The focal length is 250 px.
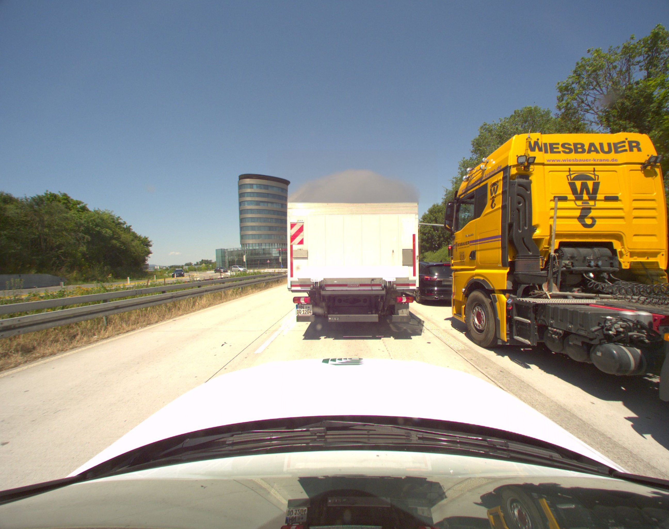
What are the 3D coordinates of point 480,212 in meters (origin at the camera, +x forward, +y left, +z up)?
(4.62, -2.61, 0.92)

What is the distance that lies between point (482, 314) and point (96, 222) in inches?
1566

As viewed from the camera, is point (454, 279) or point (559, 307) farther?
point (454, 279)

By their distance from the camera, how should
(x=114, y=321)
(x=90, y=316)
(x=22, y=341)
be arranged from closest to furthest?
(x=22, y=341) → (x=90, y=316) → (x=114, y=321)

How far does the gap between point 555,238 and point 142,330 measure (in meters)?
8.73

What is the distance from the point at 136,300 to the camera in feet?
22.4

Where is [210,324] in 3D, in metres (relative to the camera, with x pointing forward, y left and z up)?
(6.64, 3.42, -1.60)

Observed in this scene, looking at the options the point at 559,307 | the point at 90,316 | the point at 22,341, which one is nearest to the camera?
the point at 559,307

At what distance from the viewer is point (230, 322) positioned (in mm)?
6757

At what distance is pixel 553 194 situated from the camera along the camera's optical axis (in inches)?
158

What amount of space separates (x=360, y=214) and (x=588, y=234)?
3.70 m

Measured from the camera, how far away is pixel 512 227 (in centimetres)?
398

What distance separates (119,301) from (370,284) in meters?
7.03

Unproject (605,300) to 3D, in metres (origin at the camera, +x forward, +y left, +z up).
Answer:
(3.38, -3.59, -0.49)

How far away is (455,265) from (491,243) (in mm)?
1425

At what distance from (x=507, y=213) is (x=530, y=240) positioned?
0.63 m

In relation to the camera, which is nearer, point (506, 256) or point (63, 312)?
point (506, 256)

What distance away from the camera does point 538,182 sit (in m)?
4.02

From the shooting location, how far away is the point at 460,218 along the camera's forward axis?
5.51 m

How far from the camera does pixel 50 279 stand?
2171 cm

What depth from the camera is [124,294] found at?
6754mm

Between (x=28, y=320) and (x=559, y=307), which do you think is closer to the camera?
(x=559, y=307)

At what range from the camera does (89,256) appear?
2877cm
